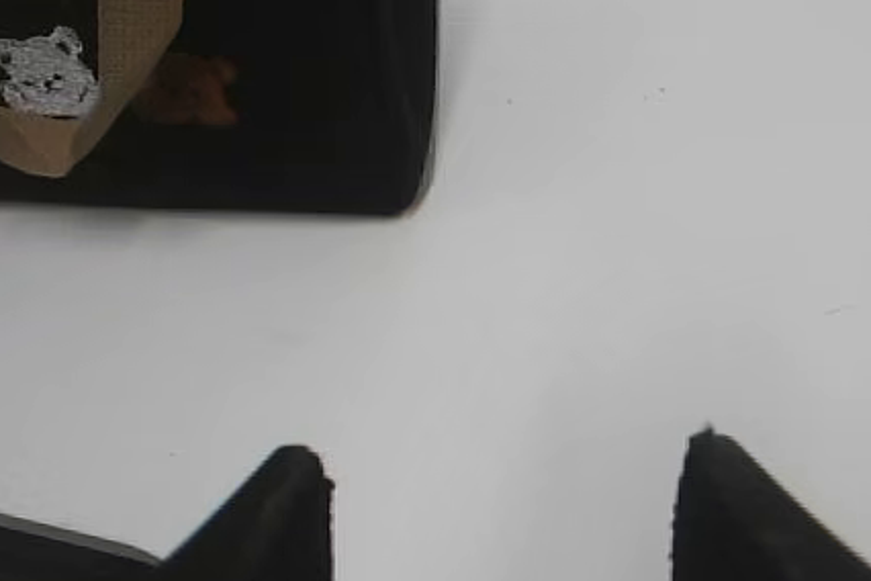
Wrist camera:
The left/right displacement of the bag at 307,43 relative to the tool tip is 0.062 m left.
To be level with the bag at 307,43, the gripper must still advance 0.246 m.
